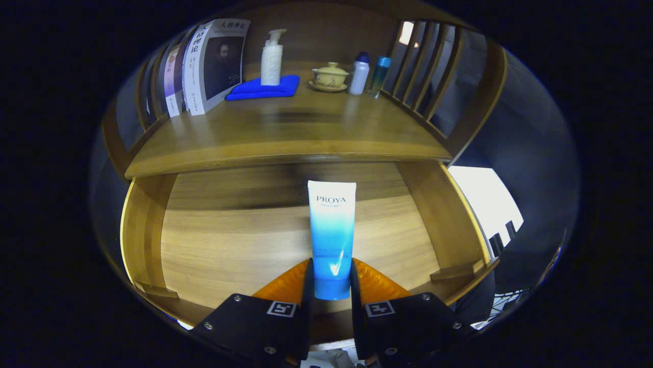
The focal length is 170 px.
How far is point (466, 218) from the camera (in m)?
0.174
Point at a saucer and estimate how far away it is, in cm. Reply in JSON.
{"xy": [328, 89], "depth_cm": 28.3}
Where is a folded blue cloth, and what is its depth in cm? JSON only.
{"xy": [265, 88], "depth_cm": 23.9}
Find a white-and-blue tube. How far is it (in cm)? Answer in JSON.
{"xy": [331, 230], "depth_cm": 12.0}
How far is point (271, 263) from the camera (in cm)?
19.2
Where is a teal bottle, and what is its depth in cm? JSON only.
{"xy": [380, 75], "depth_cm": 28.8}
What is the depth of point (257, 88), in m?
0.237
